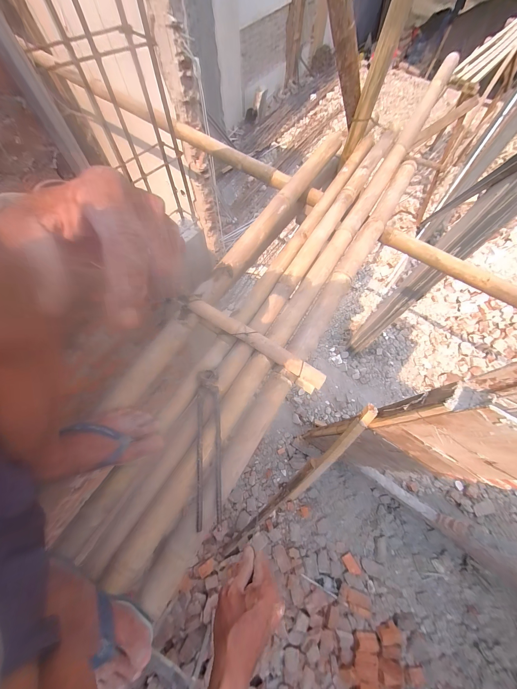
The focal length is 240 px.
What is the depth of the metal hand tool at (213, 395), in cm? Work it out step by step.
Opposite edges: (202, 371), (202, 529)
Actual span parallel to the image plane ≈ 33.3 cm
Apparent span = 529 − 371 = 158 px
Depth = focal length × actual span ÷ apparent span = 240 × 33.3 ÷ 158 = 50.6 cm
